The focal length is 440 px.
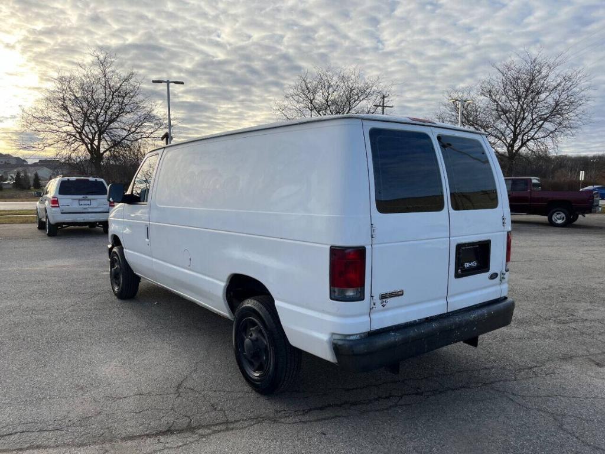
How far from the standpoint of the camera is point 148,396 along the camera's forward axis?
3.43m

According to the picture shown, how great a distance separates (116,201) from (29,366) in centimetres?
217

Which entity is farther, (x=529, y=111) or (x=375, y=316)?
(x=529, y=111)

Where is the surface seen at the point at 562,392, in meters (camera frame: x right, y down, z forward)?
(2.05, 1.31, 3.50)

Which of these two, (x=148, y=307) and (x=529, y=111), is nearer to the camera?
(x=148, y=307)

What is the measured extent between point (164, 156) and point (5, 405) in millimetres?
2801

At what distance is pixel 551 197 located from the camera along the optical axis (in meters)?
16.5

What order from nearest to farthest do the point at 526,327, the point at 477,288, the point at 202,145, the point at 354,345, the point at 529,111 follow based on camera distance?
the point at 354,345
the point at 477,288
the point at 202,145
the point at 526,327
the point at 529,111

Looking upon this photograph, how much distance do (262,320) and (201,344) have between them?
1.45 m

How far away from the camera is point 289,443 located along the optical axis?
9.25ft

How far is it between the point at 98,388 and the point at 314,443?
1.87 meters

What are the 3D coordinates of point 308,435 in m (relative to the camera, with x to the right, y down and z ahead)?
(0.04, 1.37, 2.91)

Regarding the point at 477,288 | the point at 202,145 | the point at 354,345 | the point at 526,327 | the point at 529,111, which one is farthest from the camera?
the point at 529,111

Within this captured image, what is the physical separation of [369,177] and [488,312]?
1.60m

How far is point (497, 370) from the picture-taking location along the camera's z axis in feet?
12.8

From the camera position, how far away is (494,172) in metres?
3.86

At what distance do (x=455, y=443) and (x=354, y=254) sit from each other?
1367mm

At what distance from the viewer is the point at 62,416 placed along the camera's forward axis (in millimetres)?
3139

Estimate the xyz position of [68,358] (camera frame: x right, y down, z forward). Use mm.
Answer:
(-2211, 1240, 4172)

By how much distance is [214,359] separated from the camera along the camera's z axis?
415 centimetres

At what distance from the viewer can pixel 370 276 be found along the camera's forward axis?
9.31 ft

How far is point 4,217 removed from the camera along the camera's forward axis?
791 inches

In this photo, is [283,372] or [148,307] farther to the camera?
[148,307]
